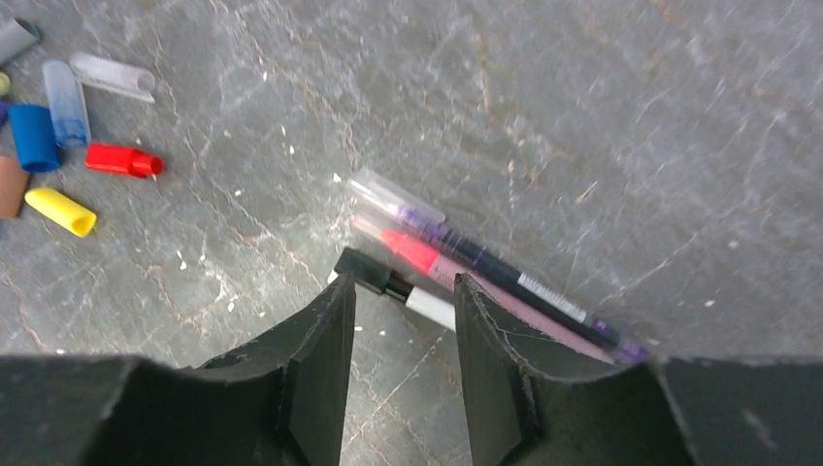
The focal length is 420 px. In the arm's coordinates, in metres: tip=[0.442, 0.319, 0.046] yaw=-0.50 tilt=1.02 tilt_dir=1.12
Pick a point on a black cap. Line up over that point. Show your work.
Black cap: at (373, 274)
Where the gripper would land: (411, 282)
Error right in the picture ≈ -0.016 m
Error up in the picture ≈ 0.004 m
Picture right, in the arm's axes = (cos(yaw), sin(yaw)) = (cos(-0.50), sin(-0.50)) = (0.878, -0.479)
Picture up, in the arm's axes = (-sin(yaw), cos(yaw)) = (0.479, 0.878)
Move = error right × picture right + error up × picture up = -0.016 × (0.878, -0.479) + 0.004 × (0.479, 0.878) = (-0.012, 0.011) m
Target = tip + move = (0.442, 0.319) + (-0.012, 0.011) = (0.430, 0.330) m
Length of the move = √((-0.012)² + 0.011²) = 0.016 m
Lined up already (within 0.02 m)? 0.016 < 0.02, so yes
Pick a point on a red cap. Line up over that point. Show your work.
Red cap: at (113, 159)
Where the gripper would land: (411, 282)
Error right in the picture ≈ -0.139 m
Error up in the picture ≈ 0.057 m
Picture right, in the arm's axes = (cos(yaw), sin(yaw)) = (cos(-0.50), sin(-0.50)) = (0.878, -0.479)
Picture up, in the arm's axes = (-sin(yaw), cos(yaw)) = (0.479, 0.878)
Move = error right × picture right + error up × picture up = -0.139 × (0.878, -0.479) + 0.057 × (0.479, 0.878) = (-0.095, 0.117) m
Target = tip + move = (0.442, 0.319) + (-0.095, 0.117) = (0.347, 0.436) m
Length of the move = √((-0.095)² + 0.117²) = 0.151 m
Lined up already (within 0.02 m)? 0.151 ≥ 0.02, so no
